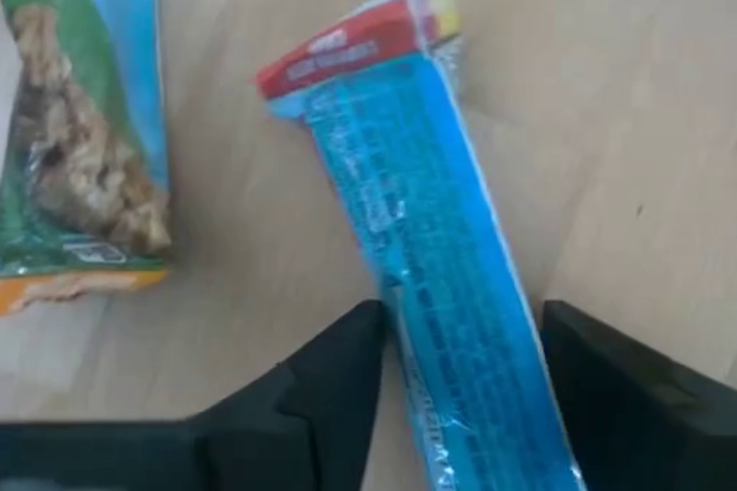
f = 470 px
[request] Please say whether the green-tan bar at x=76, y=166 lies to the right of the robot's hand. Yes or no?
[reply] no
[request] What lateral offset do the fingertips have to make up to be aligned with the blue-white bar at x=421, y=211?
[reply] 0.4 inches to the left to line up with the blue-white bar at x=421, y=211.
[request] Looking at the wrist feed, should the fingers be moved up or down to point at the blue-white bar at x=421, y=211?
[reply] Up, toward the blue-white bar at x=421, y=211.
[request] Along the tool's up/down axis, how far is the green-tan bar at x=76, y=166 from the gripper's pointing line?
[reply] It's 1.6 inches up.
